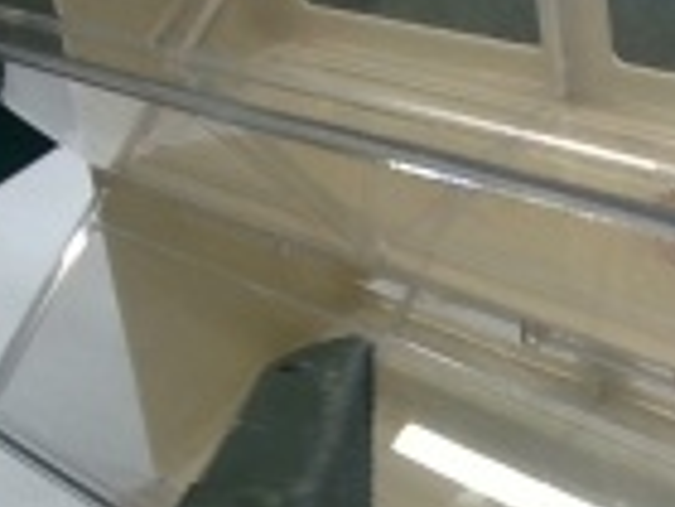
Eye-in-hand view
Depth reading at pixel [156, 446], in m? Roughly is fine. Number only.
0.40
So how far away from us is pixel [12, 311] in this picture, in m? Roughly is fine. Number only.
0.54
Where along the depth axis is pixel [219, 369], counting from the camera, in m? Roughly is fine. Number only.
0.41
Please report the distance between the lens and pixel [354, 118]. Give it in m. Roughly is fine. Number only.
0.18
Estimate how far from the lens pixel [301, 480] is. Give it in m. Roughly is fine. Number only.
0.08
